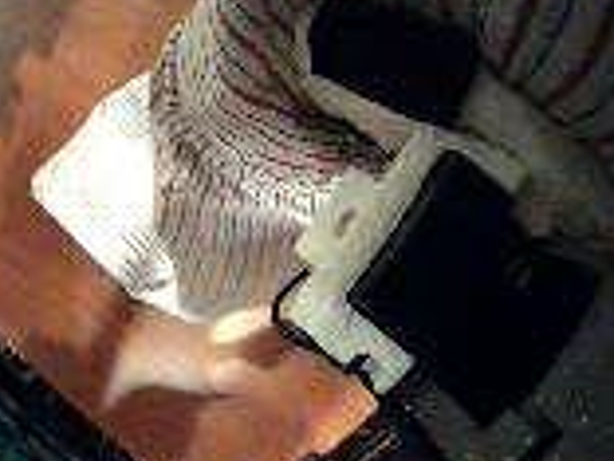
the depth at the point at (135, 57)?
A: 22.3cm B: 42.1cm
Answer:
A
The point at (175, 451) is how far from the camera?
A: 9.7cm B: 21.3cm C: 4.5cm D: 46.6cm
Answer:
B
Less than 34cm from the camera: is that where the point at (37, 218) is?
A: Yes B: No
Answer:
A
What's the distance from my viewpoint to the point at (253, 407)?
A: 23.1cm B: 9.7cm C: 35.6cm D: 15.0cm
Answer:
A
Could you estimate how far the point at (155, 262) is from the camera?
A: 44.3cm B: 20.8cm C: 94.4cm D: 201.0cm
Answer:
B
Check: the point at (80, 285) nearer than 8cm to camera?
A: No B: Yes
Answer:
A
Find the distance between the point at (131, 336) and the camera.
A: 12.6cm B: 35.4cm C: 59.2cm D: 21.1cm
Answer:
D
